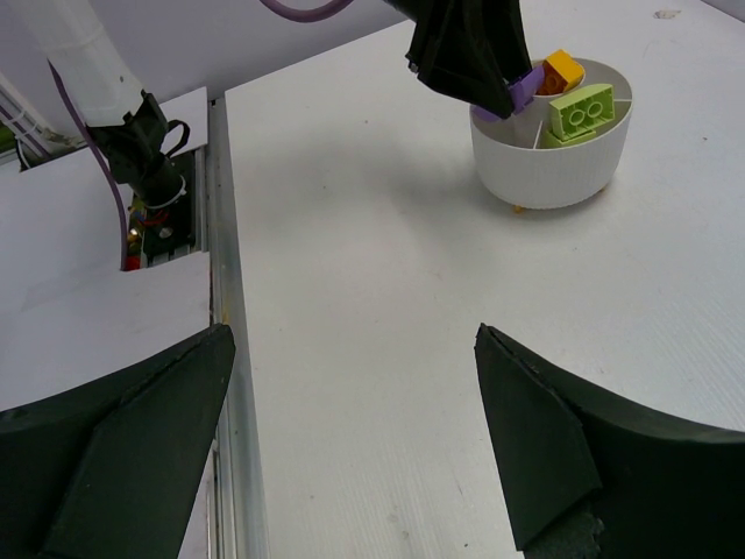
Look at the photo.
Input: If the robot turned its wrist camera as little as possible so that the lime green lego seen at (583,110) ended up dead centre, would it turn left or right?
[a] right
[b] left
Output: a
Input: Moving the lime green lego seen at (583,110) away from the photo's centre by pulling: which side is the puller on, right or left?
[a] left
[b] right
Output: b
